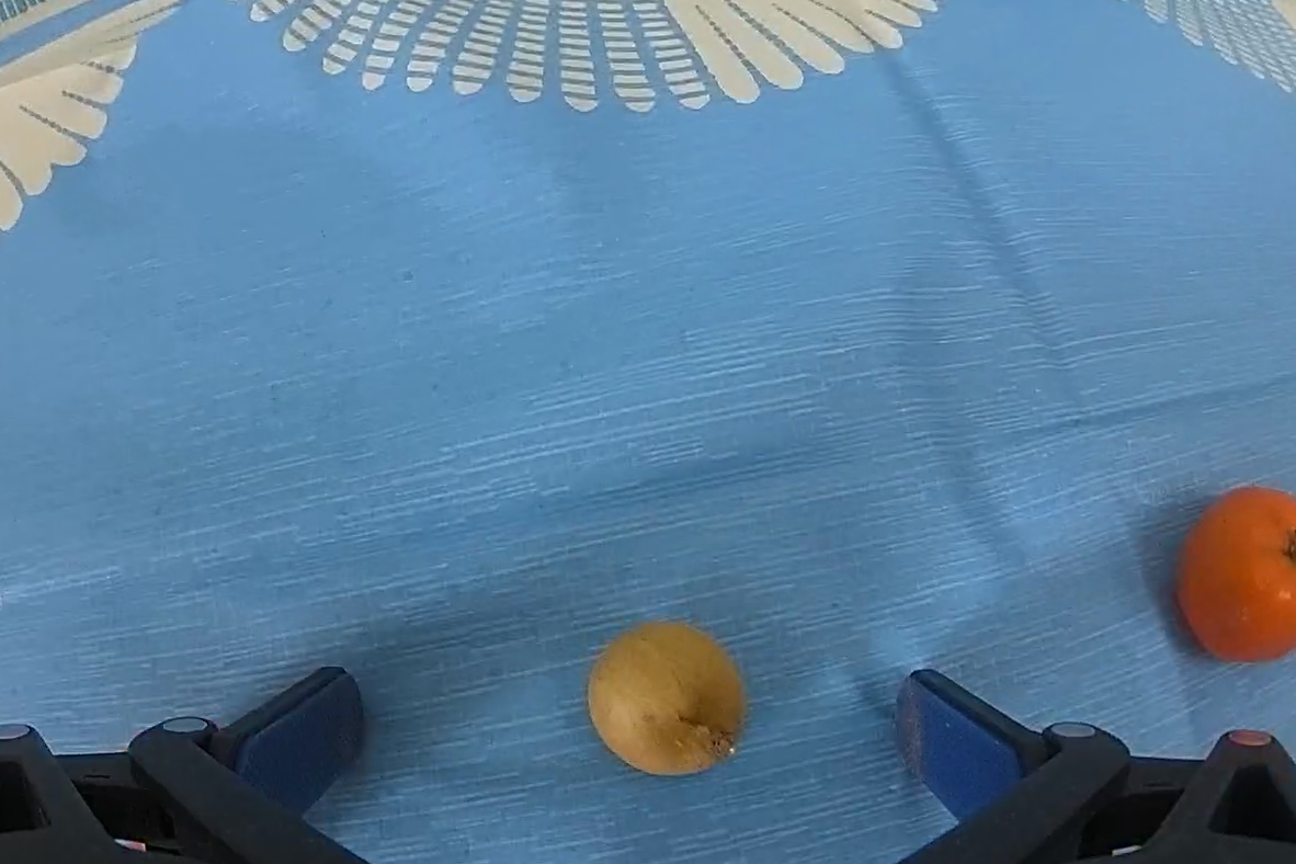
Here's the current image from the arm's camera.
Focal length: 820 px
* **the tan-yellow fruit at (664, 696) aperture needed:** 1.0 inches
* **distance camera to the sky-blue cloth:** 6.6 inches
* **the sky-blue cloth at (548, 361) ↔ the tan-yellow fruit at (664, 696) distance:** 3.0 inches
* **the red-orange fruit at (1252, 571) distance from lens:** 5.0 inches
